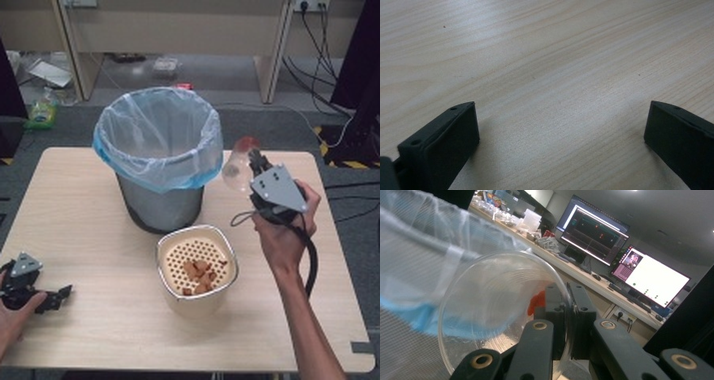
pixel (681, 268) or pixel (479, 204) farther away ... pixel (681, 268)
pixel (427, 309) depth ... 0.16 m
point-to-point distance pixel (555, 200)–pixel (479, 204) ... 2.83 m
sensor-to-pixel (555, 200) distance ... 4.04 m
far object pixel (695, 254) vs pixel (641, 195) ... pixel (695, 254)
